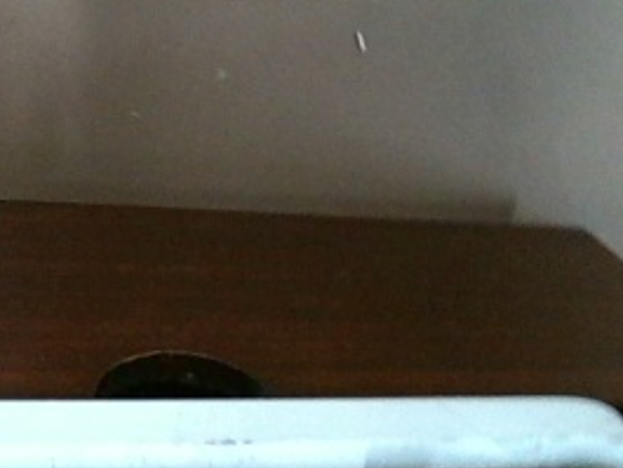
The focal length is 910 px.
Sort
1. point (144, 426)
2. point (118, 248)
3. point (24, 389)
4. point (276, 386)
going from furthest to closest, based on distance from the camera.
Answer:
point (118, 248) → point (276, 386) → point (24, 389) → point (144, 426)

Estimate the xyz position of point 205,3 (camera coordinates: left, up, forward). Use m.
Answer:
(0.032, 0.070, 0.273)

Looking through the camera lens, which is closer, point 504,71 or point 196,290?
point 196,290

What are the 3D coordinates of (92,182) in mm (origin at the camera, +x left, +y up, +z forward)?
(70, 17, 286)

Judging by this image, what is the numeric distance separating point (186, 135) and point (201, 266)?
5.4 centimetres

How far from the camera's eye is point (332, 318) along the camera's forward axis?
0.243 meters

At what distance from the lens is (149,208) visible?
0.288m

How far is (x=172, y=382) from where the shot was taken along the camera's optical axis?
203 mm

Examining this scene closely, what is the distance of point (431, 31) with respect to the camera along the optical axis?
301mm

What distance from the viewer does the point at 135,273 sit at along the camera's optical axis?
0.806 feet

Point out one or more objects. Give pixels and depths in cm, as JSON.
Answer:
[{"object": "white handle", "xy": [193, 440], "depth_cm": 14.4}]

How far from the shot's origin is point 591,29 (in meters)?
0.319

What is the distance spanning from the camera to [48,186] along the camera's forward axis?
0.282 metres

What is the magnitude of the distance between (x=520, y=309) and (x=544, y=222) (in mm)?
85

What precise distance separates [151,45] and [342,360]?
114mm

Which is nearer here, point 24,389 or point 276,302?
point 24,389

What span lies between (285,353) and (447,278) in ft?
0.247

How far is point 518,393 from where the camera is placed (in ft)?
0.741
